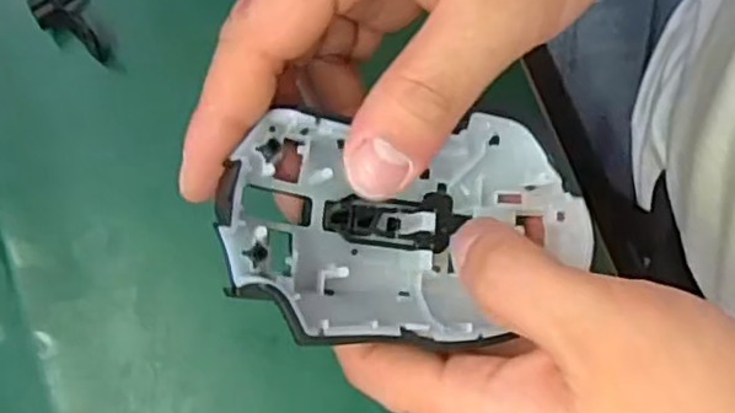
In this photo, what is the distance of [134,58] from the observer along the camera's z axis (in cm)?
37.0

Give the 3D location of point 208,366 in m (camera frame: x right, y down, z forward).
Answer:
(-0.069, 0.069, 0.337)

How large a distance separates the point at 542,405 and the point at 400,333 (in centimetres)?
4.5

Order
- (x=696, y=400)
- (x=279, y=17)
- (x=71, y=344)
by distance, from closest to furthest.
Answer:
(x=696, y=400) → (x=279, y=17) → (x=71, y=344)

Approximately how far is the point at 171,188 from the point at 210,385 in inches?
3.53

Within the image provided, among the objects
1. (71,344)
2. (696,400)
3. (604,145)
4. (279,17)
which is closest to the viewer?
(696,400)

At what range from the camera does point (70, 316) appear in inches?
13.39

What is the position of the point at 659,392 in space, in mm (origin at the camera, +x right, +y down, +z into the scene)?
(74, 47, 199)

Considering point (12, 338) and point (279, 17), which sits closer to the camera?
point (279, 17)

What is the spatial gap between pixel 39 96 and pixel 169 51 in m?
0.062

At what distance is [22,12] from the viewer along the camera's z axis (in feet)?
1.199

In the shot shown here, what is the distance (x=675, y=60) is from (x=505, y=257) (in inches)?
10.00

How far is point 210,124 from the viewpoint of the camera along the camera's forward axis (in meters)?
0.225

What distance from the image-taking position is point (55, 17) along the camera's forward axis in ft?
1.173

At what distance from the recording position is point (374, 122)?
0.221 m

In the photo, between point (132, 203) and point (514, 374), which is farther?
point (132, 203)

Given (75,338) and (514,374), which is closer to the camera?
(514,374)

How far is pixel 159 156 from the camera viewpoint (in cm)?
35.9

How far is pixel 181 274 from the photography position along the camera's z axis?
0.344 meters

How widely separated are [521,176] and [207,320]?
158mm

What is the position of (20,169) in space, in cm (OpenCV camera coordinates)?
(-15.7, -1.7, 35.2)

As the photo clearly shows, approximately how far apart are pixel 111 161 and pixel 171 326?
81 mm

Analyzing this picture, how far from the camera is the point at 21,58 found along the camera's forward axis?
362 millimetres
